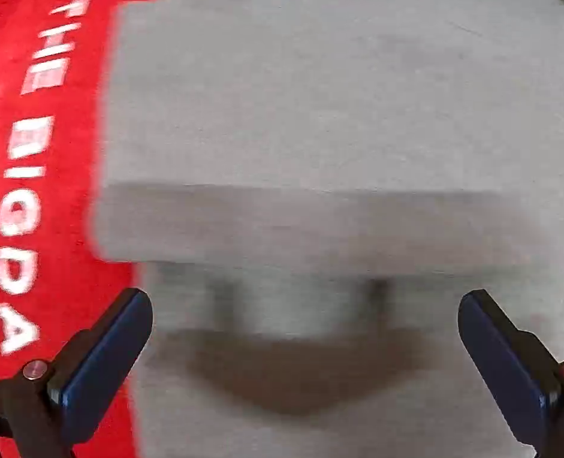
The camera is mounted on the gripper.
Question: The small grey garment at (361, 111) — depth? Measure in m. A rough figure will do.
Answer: 0.17 m

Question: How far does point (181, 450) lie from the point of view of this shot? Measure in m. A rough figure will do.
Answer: 0.15 m

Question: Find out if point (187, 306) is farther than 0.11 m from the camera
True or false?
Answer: true

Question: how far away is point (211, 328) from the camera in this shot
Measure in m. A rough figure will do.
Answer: 0.16 m

